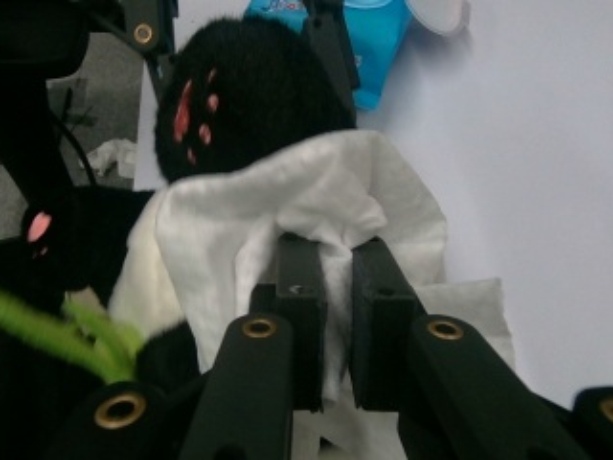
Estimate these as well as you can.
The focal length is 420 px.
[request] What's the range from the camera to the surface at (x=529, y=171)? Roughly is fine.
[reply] 12 inches
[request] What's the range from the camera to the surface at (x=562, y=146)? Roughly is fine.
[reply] 12 inches
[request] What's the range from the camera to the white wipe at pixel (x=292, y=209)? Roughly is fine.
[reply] 4 inches
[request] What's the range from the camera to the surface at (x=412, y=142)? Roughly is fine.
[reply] 12 inches
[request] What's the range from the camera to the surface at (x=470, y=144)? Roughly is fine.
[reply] 12 inches
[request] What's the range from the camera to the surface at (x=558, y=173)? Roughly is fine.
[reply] 12 inches
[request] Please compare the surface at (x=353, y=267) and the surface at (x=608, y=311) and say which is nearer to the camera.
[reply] the surface at (x=353, y=267)
